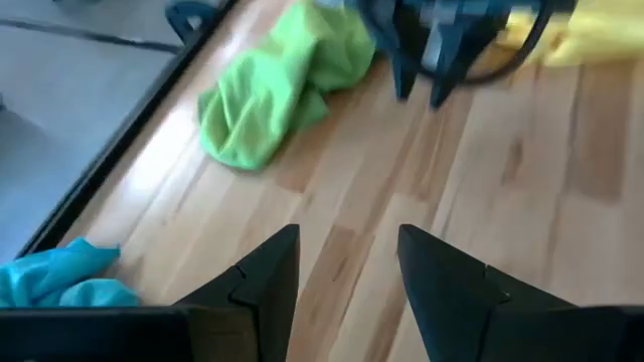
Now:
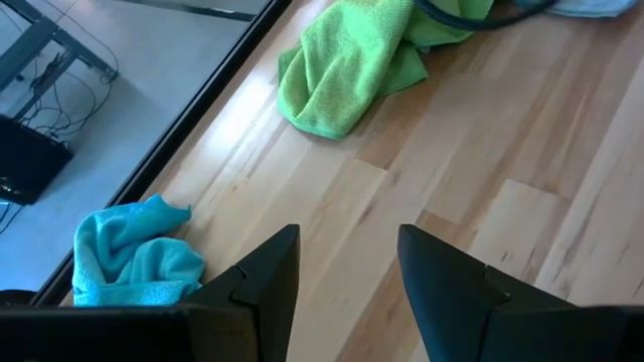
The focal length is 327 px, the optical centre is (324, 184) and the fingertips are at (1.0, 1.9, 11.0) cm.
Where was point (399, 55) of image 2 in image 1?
[305, 97]
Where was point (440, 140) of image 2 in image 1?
[343, 165]
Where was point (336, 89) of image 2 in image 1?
[253, 127]
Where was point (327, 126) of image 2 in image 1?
[247, 159]
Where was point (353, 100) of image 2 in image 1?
[269, 135]
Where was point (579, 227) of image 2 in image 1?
[443, 226]
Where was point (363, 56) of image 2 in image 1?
[275, 98]
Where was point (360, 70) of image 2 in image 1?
[273, 110]
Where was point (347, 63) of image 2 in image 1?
[261, 104]
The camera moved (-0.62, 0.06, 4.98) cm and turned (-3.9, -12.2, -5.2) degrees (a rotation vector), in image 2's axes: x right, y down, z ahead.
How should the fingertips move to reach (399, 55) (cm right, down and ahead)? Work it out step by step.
Same point in image 1: (305, 97)
Lens distortion: small
Corrected for the turn = (305, 97) rotated by (3.9, 12.2, 5.2) degrees = (385, 73)
Disparity in y = 73 − 55 = 18 px
Pixels from centre = 73 − 184 = -111 px
Depth = (focal length × move down − pixels from centre × move ahead) ÷ disparity = (327 × 0.06 − (-111) × 4.98) ÷ 18 = (19.62 − (-552.78)) ÷ 18 = 572.4 ÷ 18 = 31.8 cm
Right of the camera = (x − centre x) × depth ÷ focal length = (399 − 324) × 31.8 ÷ 327 = 7.3 cm
Down from the camera = (y − centre y) × depth ÷ focal length = (55 − 184) × 31.8 ÷ 327 = -12.5 cm
Offset = (right, down, depth) − fingertips = (7.3, -12.5, 31.8) − (1.0, 1.9, 11.0) = (6.3, -14.4, 20.8) cm
Between the fingers? no
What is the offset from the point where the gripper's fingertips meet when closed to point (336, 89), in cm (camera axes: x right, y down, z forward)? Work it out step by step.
Same point in image 1: (253, 127)
Lens distortion: small
Corrected for the turn = (253, 127) rotated by (3.9, 12.2, 5.2) degrees = (330, 102)
Disparity in y = 102 − 89 = 13 px
Pixels from centre = 102 − 184 = -82 px
Depth = (focal length × move down − pixels from centre × move ahead) ÷ disparity = (327 × 0.06 − (-82) × 4.98) ÷ 13 = (19.62 − (-408.36)) ÷ 13 = 427.98 ÷ 13 = 32.9 cm
Right of the camera = (x − centre x) × depth ÷ focal length = (336 − 324) × 32.9 ÷ 327 = 1.2 cm
Down from the camera = (y − centre y) × depth ÷ focal length = (89 − 184) × 32.9 ÷ 327 = -9.6 cm
Offset = (right, down, depth) − fingertips = (1.2, -9.6, 32.9) − (1.0, 1.9, 11.0) = (0.2, -11.5, 21.9) cm
Between the fingers? no
